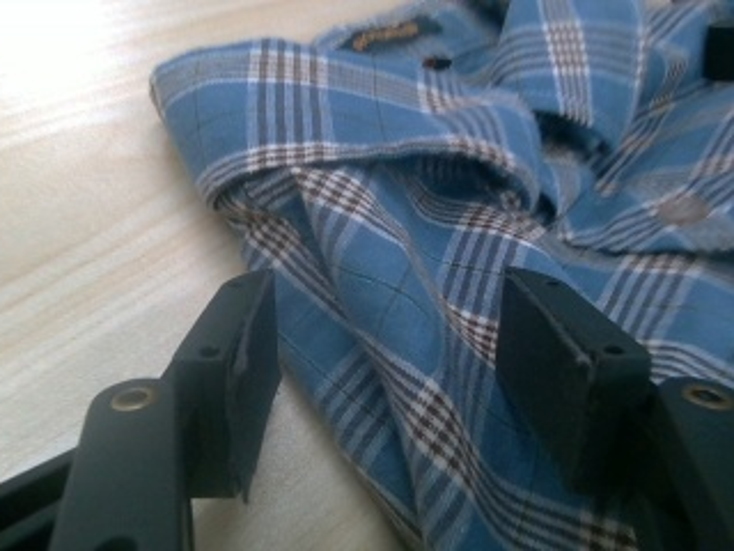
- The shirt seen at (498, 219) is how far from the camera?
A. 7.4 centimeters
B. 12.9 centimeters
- B
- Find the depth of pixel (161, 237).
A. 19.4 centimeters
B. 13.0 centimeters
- B
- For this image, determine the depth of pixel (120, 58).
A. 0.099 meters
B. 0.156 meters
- B
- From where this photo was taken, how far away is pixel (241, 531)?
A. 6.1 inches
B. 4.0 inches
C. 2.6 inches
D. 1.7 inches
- B
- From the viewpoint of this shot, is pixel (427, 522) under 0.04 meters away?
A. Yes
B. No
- B
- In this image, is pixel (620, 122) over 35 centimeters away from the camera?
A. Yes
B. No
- B
